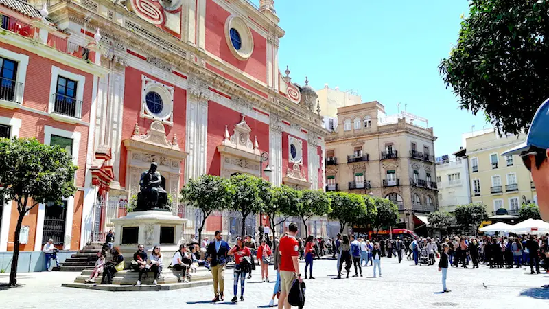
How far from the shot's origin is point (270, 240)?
2778 centimetres

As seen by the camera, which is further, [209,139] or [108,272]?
[209,139]

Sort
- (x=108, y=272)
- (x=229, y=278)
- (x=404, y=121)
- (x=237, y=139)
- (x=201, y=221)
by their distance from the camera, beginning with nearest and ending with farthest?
(x=108, y=272)
(x=229, y=278)
(x=201, y=221)
(x=237, y=139)
(x=404, y=121)

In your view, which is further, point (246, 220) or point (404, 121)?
point (404, 121)

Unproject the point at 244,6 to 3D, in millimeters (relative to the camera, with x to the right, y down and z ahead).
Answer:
(-2118, -10493, 31828)

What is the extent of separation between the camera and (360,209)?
1304 inches

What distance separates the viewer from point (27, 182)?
1180 cm

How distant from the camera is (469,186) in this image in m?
48.1

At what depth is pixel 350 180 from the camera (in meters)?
50.2

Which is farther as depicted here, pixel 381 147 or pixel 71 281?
pixel 381 147

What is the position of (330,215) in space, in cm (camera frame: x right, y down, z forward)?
(419, 455, 3359)

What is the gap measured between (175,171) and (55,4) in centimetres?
976

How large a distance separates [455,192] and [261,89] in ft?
104

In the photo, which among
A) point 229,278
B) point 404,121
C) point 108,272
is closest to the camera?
point 108,272

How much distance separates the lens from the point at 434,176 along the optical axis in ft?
169

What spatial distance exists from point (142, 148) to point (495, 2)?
1684 cm

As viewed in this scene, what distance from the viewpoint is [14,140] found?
1231cm

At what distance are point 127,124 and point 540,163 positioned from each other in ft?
73.1

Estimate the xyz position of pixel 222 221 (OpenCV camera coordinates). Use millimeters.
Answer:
(-3063, 3955, 26516)

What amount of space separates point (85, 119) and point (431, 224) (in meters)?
36.2

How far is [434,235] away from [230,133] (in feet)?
96.8

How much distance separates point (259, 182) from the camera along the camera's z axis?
24.2 m

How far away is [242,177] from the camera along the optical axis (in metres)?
24.1
